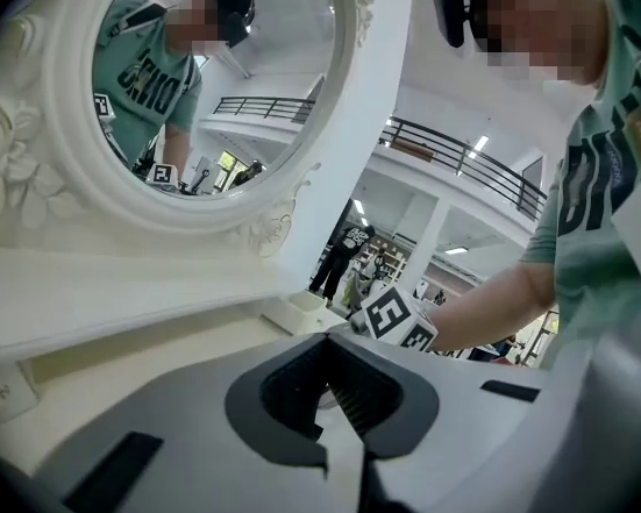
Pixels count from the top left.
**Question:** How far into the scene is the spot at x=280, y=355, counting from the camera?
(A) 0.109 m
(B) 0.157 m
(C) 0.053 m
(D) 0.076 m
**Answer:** D

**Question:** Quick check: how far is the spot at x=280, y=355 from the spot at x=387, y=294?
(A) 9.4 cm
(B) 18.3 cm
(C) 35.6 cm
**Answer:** B

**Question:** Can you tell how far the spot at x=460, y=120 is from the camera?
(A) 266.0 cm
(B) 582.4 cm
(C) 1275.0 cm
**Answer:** A

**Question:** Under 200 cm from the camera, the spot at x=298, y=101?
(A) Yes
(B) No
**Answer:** B

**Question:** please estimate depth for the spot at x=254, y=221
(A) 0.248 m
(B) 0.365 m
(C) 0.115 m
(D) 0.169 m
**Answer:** B

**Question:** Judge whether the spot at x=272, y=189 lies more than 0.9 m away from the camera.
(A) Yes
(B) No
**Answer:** B

